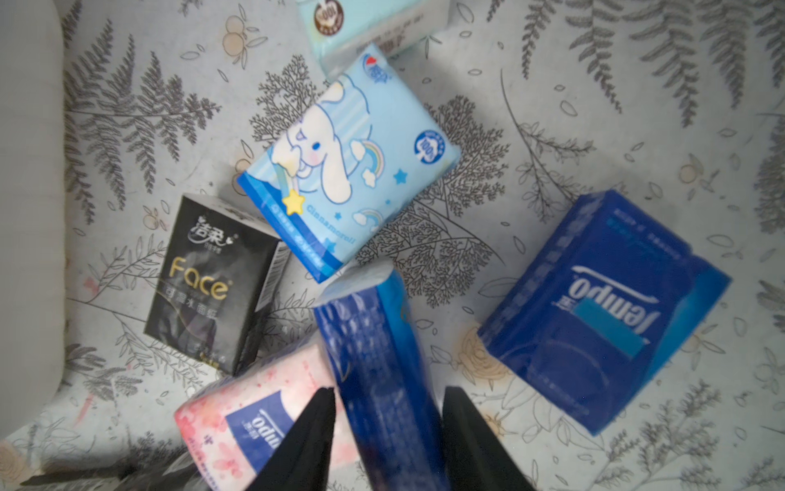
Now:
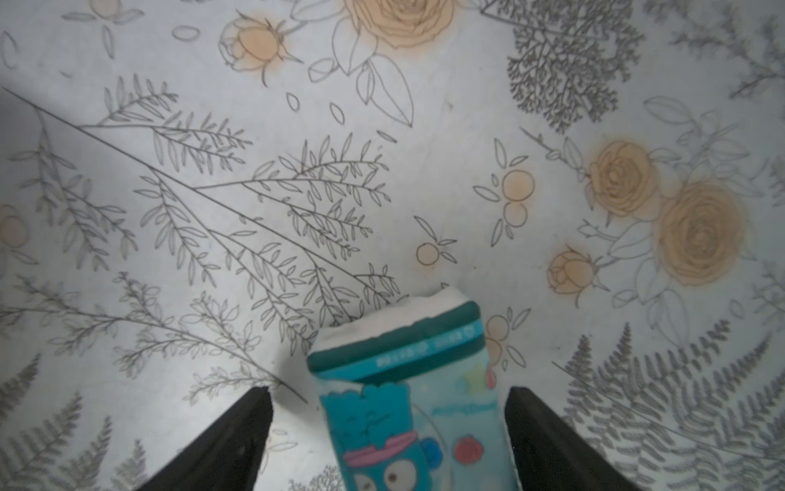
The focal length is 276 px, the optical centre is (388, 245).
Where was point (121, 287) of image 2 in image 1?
out of view
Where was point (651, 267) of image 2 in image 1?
out of view
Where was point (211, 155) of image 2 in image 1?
out of view
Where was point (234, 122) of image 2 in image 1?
out of view
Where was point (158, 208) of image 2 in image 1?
out of view
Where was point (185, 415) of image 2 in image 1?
[182, 24]
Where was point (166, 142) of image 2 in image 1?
out of view
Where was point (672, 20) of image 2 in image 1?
out of view
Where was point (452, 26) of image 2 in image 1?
out of view
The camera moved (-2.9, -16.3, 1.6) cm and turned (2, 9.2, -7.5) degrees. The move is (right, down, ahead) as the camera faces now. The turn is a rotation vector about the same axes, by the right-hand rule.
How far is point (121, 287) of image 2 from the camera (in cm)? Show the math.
In image 1: out of view, so can't triangulate
Estimated depth ≈ 9.5 cm
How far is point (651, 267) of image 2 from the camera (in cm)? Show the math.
In image 1: out of view, so can't triangulate
Estimated depth ≈ 11.2 cm
